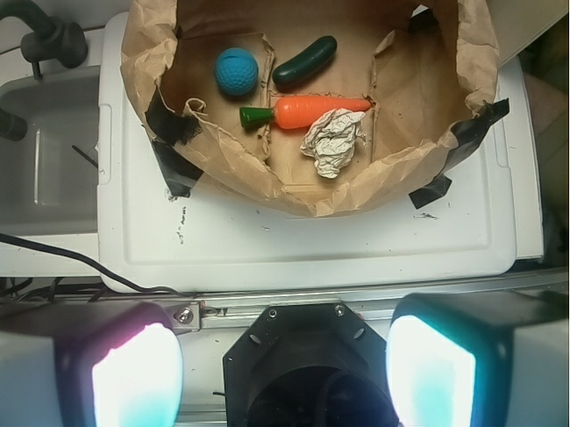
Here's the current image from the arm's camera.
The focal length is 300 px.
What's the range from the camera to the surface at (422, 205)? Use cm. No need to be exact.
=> 28
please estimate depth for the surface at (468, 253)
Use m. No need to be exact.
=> 0.27
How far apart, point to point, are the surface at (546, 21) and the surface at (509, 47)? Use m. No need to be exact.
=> 0.04
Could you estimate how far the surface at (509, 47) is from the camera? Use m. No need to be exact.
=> 0.25
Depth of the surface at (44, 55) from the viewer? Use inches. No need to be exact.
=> 11
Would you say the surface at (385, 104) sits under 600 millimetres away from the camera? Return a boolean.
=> true
